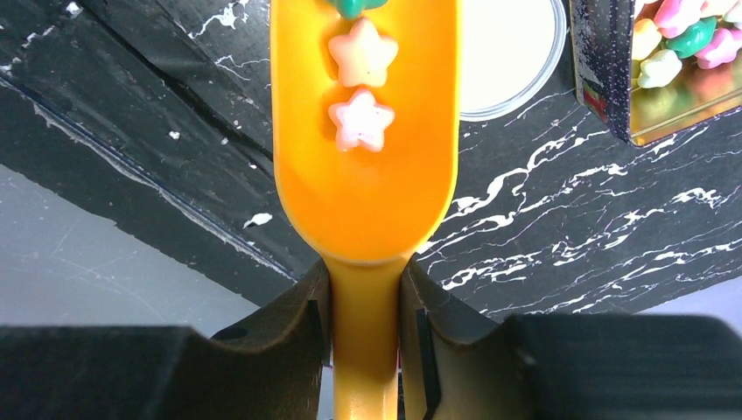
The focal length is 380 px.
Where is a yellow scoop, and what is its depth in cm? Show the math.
Position in the image: (364, 199)
Edges: (285, 210), (445, 210)
Size in pixels = 445 − 285 = 160 px
Actual size ≈ 5.2 cm
Distance = focal length × actual size ÷ size in pixels = 380 × 5.2 ÷ 160 = 12.3 cm
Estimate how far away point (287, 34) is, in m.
0.116
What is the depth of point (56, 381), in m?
0.031
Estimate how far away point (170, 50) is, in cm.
20.6
